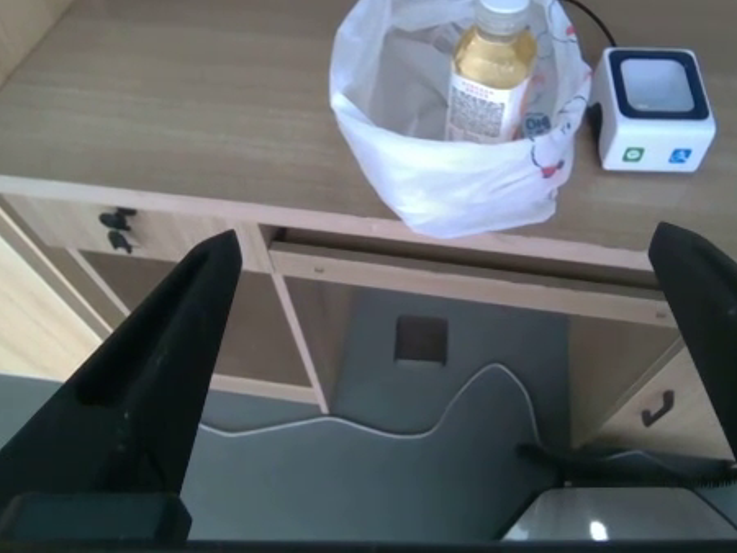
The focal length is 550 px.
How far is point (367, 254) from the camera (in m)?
0.59
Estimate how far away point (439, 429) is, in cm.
108.4
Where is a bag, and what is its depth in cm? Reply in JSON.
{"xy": [464, 187], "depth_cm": 42.2}
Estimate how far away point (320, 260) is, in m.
0.60
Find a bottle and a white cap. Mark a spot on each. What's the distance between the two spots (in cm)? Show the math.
Bottle: pixel (493, 61), depth ≈ 40.6 cm
White cap: pixel (503, 2), depth ≈ 38.4 cm
Offset across the image ≈ 3.4 cm
Depth offset = 40.6 − 38.4 = 2.2 cm
Distance = √(offset across the image² + depth offset²) = √(3.4² + 2.2²) = 4.0 cm
